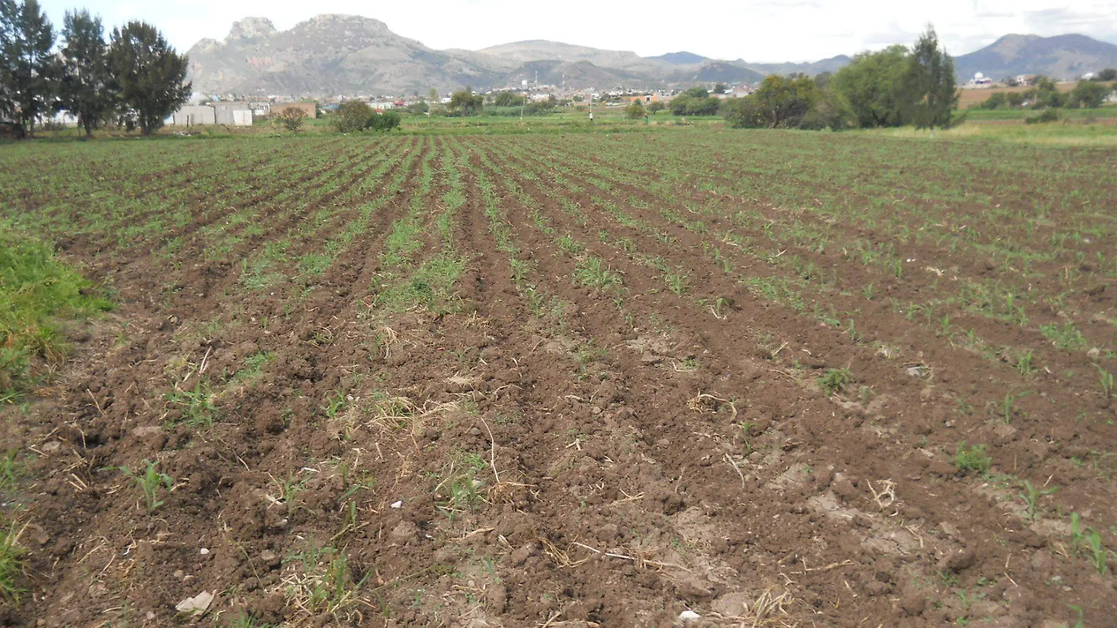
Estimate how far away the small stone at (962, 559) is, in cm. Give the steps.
Endpoints: (943, 567), (975, 553)
True size ≈ 20.2 cm
Apparent size = √((975 - 943)² + (567 - 553)²) = 35 px
Focal length ≈ 620 px
Distance = focal length × true size / apparent size = 620 × 20.2 / 35 = 357.8 cm
